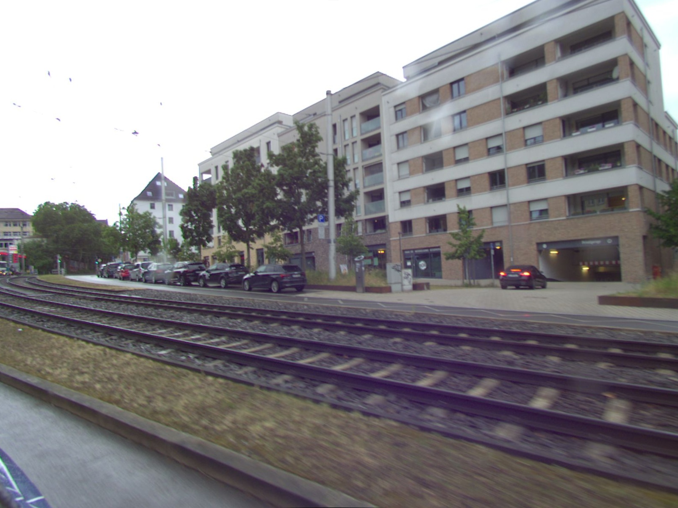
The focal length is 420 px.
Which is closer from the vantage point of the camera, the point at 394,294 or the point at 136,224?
the point at 394,294

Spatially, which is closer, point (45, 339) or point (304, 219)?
point (45, 339)

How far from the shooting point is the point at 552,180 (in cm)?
3186

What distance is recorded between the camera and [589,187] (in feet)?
98.7

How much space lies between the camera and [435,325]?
9.09 meters

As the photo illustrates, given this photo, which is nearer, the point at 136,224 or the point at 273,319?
the point at 273,319

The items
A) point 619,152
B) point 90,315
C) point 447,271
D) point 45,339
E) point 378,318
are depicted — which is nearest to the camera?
point 45,339

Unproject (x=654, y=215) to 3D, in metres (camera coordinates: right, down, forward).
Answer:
(21.19, -2.50, 28.53)

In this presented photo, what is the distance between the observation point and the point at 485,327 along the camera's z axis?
9522 mm

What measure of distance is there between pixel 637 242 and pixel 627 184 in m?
4.58

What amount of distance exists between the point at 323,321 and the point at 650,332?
6.93 m

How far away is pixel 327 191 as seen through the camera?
23.6 meters

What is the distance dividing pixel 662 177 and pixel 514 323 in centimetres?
3343

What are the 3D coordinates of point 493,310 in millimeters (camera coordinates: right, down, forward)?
(4854, 1725, 13311)

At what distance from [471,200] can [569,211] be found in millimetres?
7615

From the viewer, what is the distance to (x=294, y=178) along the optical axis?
75.8 feet

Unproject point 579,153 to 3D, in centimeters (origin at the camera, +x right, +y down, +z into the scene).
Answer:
(1827, -744, 3223)

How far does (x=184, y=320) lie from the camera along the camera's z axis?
10.7 metres

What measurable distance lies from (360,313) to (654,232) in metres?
26.7

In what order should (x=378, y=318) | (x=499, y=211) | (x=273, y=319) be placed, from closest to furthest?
(x=273, y=319)
(x=378, y=318)
(x=499, y=211)

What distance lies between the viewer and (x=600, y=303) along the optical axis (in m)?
14.5

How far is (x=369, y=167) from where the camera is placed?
155 ft

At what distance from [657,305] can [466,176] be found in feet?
83.6
